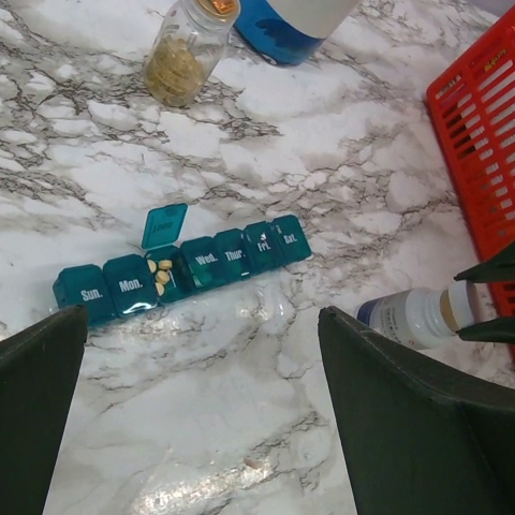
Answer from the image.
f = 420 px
How far is the white cap seen at (464, 295) laterally from where the fingertips are? Report lengths in inches. No need to be exact.
right: 7 inches
From the tips of the fingers, how far forward along the approach axis is the white cap seen at (464, 295)? Report lengths in inches. No need to be exact.
~4 inches
depth from camera for the bottle seen at (191, 42)
Report lengths in inches. No need to be exact.
~12 inches
Compared with the jaws, is the bottle seen at (191, 42) on the left or the right?
left
